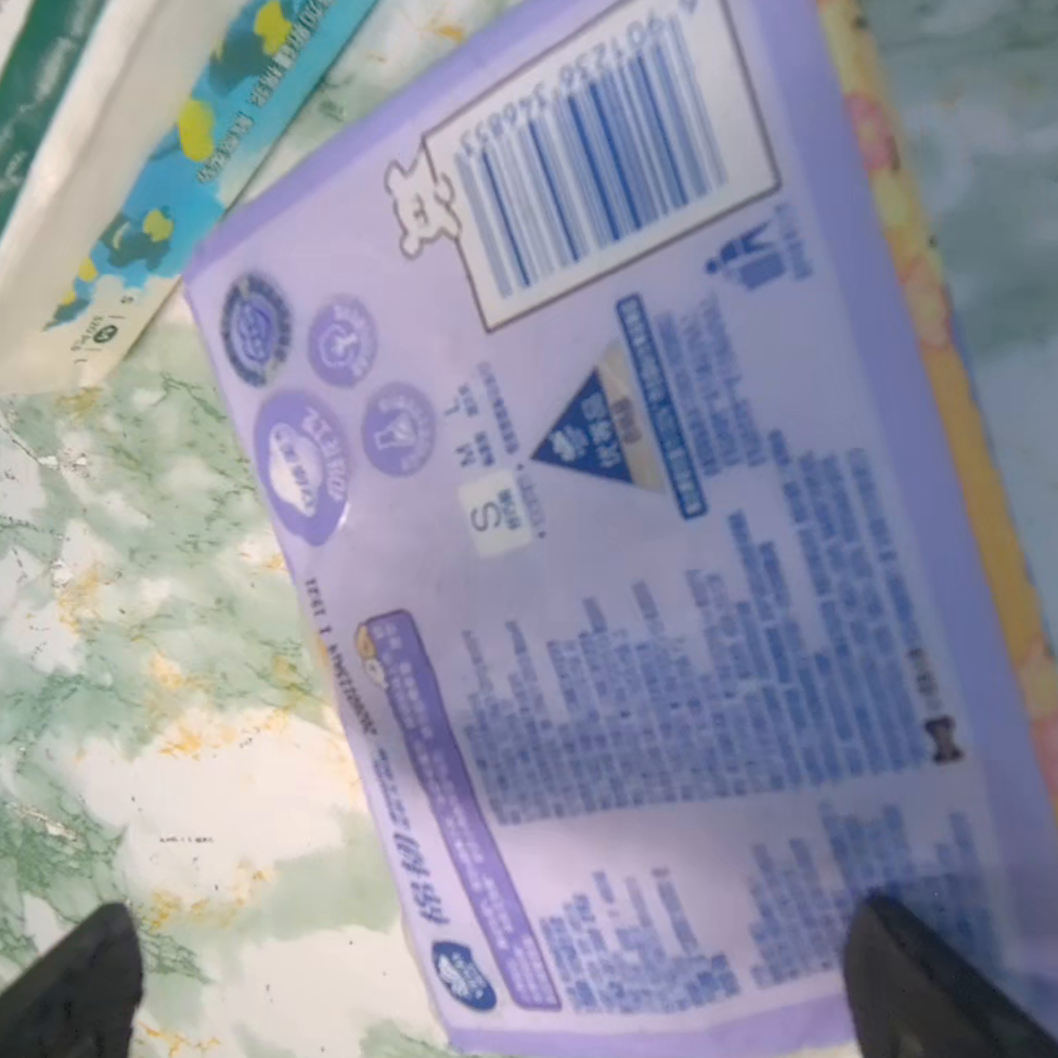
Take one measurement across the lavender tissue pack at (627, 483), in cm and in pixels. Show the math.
Actual size ≈ 12.5 cm
Edge pixels: (484, 32), (807, 1050)
Apparent size = sqrt((807 - 484)^2 + (1050 - 32)^2) = 1068 px
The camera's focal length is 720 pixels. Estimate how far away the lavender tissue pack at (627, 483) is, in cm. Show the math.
Distance = focal length * actual size / apparent size = 720 * 12.5 / 1068 = 8.4 cm
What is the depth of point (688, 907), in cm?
9.5
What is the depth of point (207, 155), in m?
0.159
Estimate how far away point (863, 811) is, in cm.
8.4
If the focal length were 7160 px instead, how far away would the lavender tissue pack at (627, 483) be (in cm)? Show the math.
Distance = focal length * actual size / apparent size = 7160 * 12.5 / 1068 = 83.8 cm
